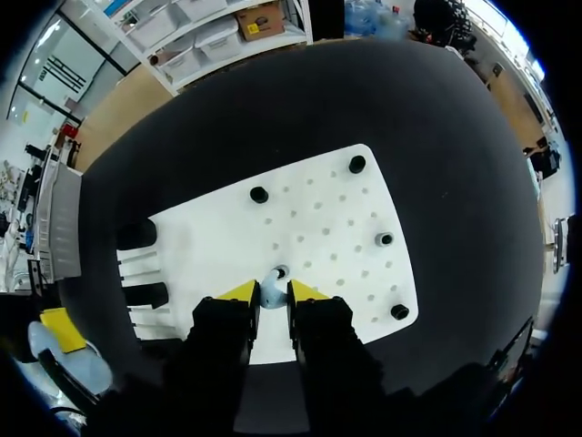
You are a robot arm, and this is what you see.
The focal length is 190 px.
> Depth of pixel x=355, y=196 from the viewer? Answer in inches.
5.5
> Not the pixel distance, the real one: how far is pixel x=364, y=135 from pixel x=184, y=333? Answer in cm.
25.2
